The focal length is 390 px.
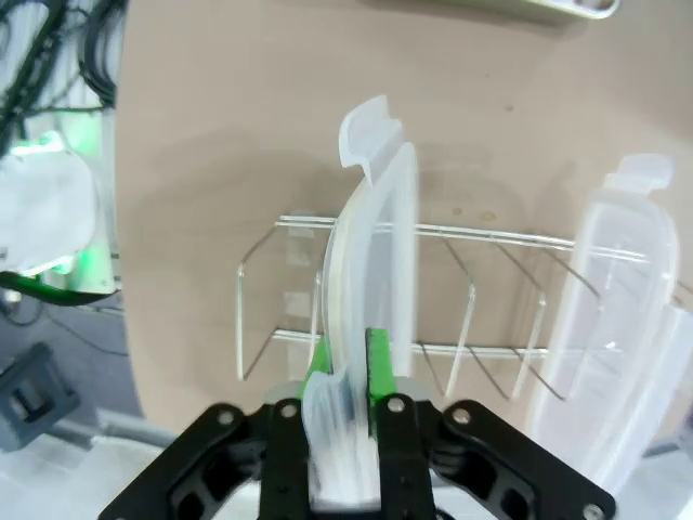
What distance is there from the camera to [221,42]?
0.239 metres

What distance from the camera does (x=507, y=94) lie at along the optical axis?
240mm

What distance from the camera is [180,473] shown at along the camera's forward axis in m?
0.080

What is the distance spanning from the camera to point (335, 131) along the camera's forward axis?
0.255 metres

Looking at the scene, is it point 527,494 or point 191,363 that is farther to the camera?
point 191,363

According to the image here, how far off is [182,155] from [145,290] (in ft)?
0.379

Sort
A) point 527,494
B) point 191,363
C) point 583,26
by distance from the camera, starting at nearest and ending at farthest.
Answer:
point 527,494 < point 583,26 < point 191,363

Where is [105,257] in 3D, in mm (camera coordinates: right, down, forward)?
(-302, -15, 430)

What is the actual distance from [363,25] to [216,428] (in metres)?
0.253

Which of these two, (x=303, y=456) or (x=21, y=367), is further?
(x=21, y=367)

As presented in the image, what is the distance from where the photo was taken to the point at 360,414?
128 millimetres

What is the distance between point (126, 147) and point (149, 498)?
10.78 inches

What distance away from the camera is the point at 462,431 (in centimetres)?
9.2

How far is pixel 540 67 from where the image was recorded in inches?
9.13

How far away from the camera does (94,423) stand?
1.405m

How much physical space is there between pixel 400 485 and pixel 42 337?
5.932 ft

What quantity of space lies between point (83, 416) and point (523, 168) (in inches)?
74.30

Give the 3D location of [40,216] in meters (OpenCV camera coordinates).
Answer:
(-0.323, -0.056, 0.324)

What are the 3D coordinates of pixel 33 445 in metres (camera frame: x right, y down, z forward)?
(-1.473, 0.828, 1.282)

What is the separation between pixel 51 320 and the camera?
1.274 m

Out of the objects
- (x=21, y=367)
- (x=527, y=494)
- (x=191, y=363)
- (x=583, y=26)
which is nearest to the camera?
(x=527, y=494)

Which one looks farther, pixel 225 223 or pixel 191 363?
pixel 191 363

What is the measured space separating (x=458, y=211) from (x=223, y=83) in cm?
18.9
